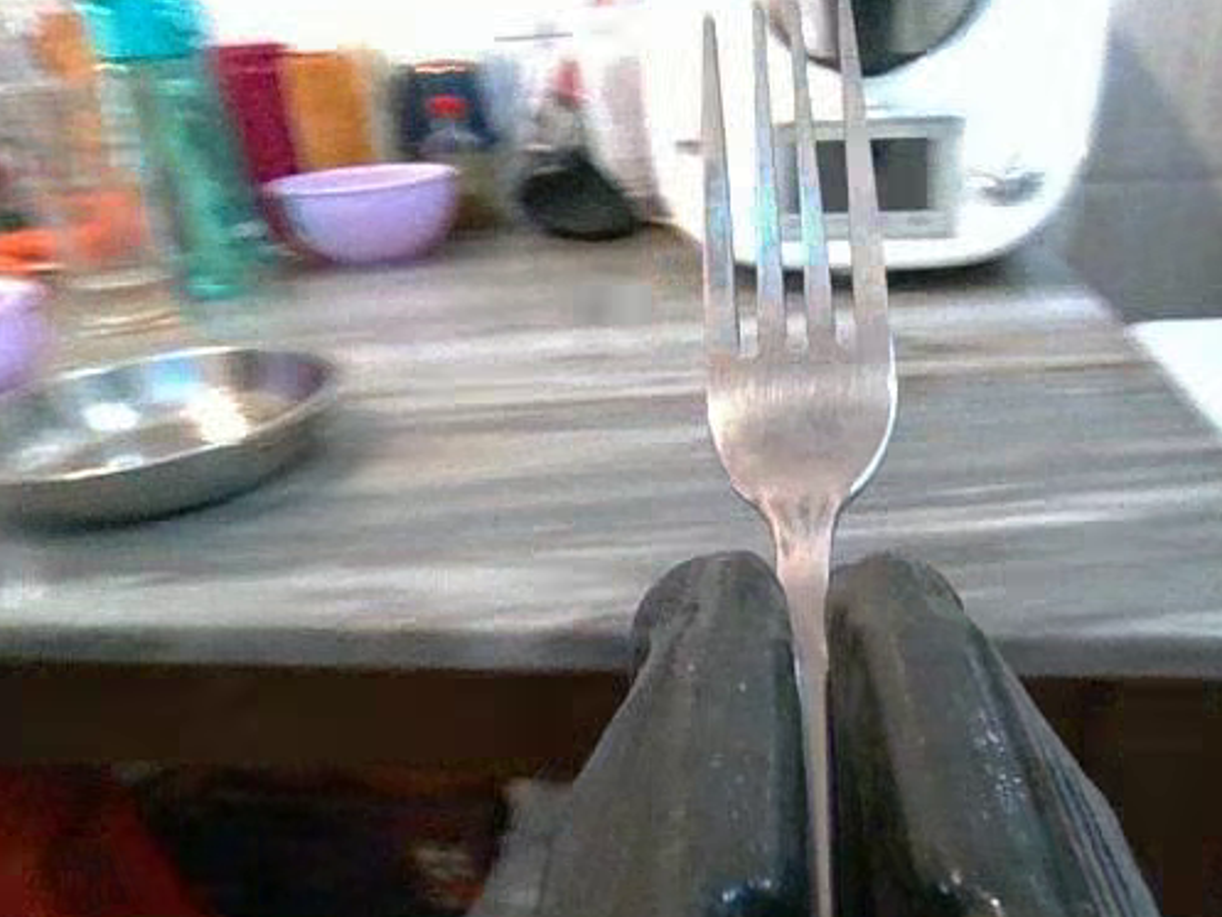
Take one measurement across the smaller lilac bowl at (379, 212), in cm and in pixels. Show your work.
Physical size ≈ 12.5 cm
Endpoints: (289, 221), (455, 206)
Size in the image = √((455 - 289)² + (221 - 206)²) = 167 px
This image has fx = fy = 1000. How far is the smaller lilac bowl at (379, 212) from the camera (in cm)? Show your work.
Distance from the camera = focal length × physical size / size in the image = 1000 × 12.5 / 167 = 74.9 cm
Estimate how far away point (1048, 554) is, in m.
0.323
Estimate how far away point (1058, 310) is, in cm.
57.1
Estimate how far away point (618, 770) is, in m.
0.066
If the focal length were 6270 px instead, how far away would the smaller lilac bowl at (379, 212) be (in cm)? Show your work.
Distance from the camera = focal length × physical size / size in the image = 6270 × 12.5 / 167 = 469.3 cm
